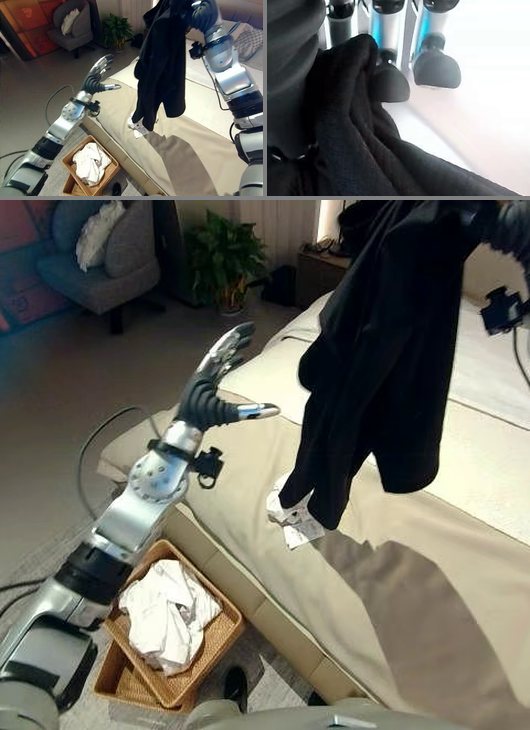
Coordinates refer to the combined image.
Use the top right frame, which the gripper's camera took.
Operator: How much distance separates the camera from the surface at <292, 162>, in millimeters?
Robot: 75 mm.
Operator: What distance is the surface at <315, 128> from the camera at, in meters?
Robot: 0.073 m.
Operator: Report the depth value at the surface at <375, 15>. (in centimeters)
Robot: 14.0 cm.
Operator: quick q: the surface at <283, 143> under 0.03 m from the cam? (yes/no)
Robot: No.
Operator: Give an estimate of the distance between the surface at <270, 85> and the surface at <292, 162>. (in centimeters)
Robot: 3.1 cm.
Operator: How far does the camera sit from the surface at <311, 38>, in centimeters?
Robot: 6.5 cm.
